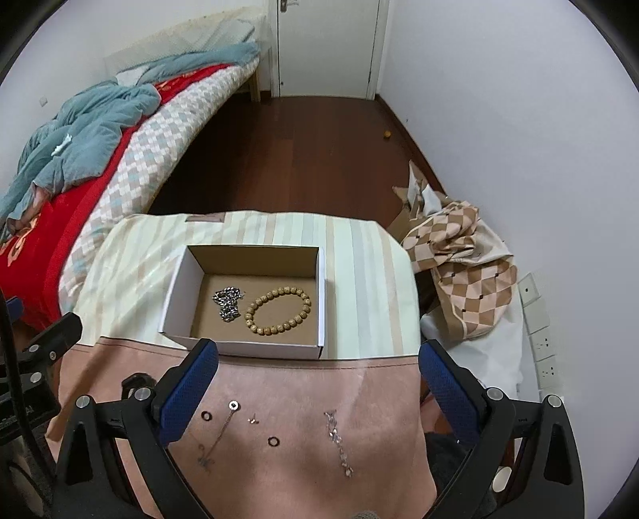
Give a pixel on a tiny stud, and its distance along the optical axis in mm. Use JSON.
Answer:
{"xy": [253, 420], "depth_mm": 242}

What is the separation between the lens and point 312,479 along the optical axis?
0.208 metres

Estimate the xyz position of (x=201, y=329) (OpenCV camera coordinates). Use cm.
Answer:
(-15.6, 7.7, 29.6)

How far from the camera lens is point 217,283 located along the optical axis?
331 mm

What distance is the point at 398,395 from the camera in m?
0.264

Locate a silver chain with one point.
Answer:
(228, 302)

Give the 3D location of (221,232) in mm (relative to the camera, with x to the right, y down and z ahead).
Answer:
(-156, -63, 371)

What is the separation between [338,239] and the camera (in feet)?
1.226

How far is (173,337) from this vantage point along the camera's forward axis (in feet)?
0.758

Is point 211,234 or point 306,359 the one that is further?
point 211,234

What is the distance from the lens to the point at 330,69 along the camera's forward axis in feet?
5.141

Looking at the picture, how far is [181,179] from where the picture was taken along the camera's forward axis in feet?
3.663

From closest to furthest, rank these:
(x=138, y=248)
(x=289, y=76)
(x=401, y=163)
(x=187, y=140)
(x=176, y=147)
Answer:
(x=138, y=248) → (x=176, y=147) → (x=187, y=140) → (x=401, y=163) → (x=289, y=76)

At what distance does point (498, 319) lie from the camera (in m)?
0.526

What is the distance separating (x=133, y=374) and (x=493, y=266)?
83.0cm

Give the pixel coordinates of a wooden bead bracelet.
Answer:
(278,310)

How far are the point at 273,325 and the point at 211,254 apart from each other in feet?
0.404

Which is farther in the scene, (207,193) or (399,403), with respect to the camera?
(207,193)

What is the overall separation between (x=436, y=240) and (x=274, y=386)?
0.523m

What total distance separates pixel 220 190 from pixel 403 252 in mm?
1010

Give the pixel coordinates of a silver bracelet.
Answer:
(338, 443)

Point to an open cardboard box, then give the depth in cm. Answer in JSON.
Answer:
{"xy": [180, 288], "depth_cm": 26.7}

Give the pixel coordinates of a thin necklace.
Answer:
(220, 433)
